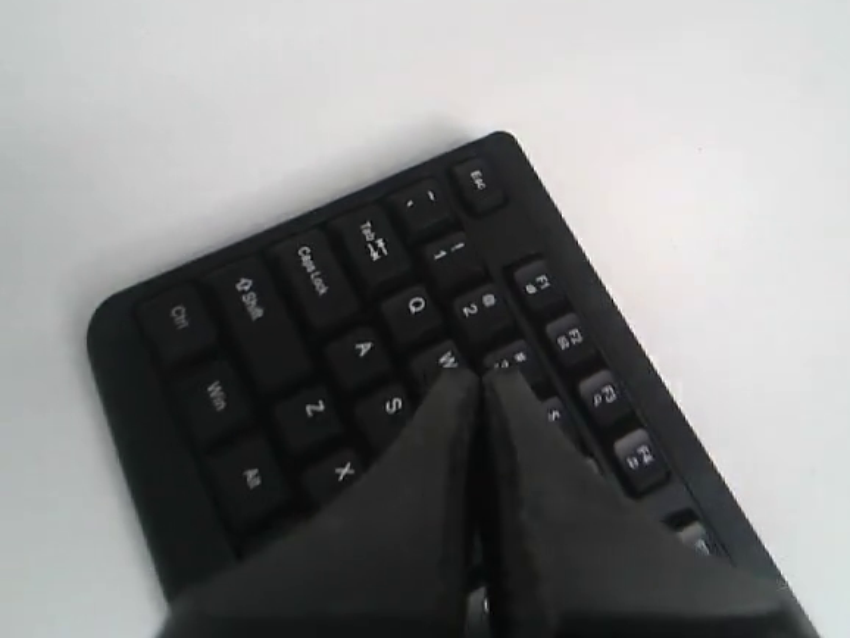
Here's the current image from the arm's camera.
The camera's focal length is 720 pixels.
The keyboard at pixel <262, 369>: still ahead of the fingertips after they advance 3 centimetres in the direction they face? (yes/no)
yes
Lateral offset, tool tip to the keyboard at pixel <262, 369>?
5.7 centimetres to the left, approximately.
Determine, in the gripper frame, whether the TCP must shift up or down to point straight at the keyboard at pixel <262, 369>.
Move down.
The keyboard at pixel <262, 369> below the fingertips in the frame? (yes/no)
No.
